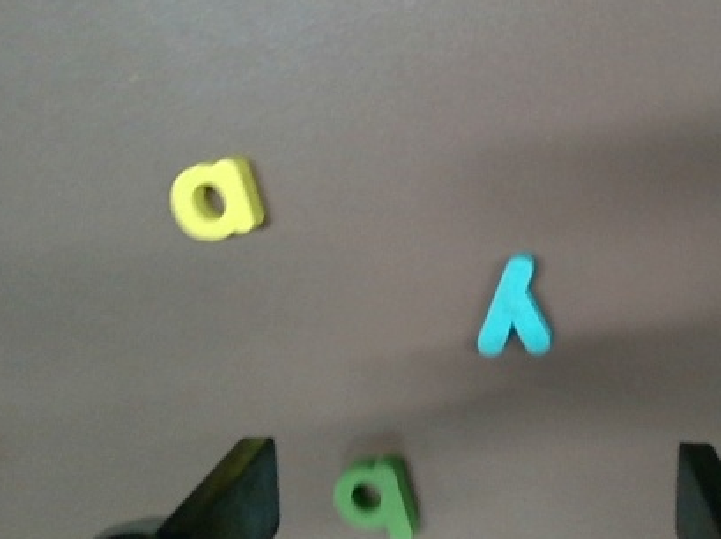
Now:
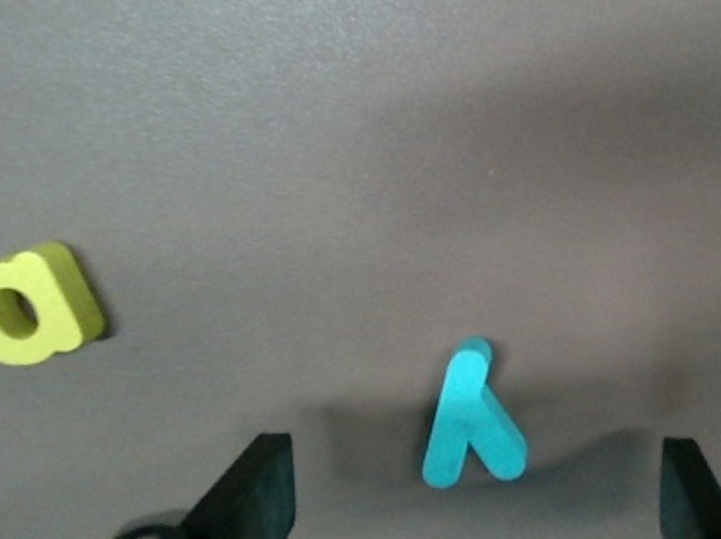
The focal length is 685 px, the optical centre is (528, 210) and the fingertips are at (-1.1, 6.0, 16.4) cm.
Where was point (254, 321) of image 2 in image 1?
[371, 226]
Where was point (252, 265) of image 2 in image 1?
[373, 190]
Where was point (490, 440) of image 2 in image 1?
[528, 324]
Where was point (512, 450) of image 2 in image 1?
[542, 334]
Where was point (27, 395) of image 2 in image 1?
[207, 262]
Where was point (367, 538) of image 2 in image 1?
[429, 390]
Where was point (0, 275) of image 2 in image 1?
[204, 174]
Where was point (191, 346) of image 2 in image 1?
[324, 239]
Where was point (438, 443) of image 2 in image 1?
[491, 321]
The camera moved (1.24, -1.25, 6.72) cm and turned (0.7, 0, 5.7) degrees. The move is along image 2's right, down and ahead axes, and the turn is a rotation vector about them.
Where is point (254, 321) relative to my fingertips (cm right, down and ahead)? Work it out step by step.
Same point in image 1: (371, 226)
Lens distortion: small
Corrected for the turn = (371, 226) rotated by (-0.7, 0, -5.7) degrees = (374, 250)
Disparity in x = 374 - 254 = 120 px
Pixels from centre = 374 - 528 = -154 px
Depth = (focal length * move right - pixels from centre * move ahead) / disparity = (685 * 1.24 - (-154) * 6.72) / 120 = (849.4 - (-1034.88)) / 120 = 1884.28 / 120 = 15.7 cm
Right of the camera = (x - centre x) * depth / focal length = (254 - 528) * 15.7 / 685 = -6.3 cm
Down from the camera = (y - centre y) * depth / focal length = (321 - 210) * 15.7 / 685 = 2.5 cm
Offset = (right, down, depth) - fingertips = (-6.3, 2.5, 15.7) - (-1.1, 6.0, 16.4) = (-5.2, -3.5, -0.7) cm
If I closed now, would that point be between the fingertips? no
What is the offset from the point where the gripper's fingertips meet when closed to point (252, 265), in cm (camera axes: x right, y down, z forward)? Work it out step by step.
Same point in image 1: (373, 190)
Lens distortion: small
Corrected for the turn = (373, 190) rotated by (-0.7, 0, -5.7) degrees = (372, 214)
Disparity in x = 372 - 252 = 120 px
Pixels from centre = 372 - 528 = -156 px
Depth = (focal length * move right - pixels from centre * move ahead) / disparity = (685 * 1.24 - (-156) * 6.72) / 120 = (849.4 - (-1048.32)) / 120 = 1897.72 / 120 = 15.8 cm
Right of the camera = (x - centre x) * depth / focal length = (252 - 528) * 15.8 / 685 = -6.4 cm
Down from the camera = (y - centre y) * depth / focal length = (265 - 210) * 15.8 / 685 = 1.3 cm
Offset = (right, down, depth) - fingertips = (-6.4, 1.3, 15.8) - (-1.1, 6.0, 16.4) = (-5.3, -4.7, -0.6) cm
If I closed now, would that point be between the fingertips? no
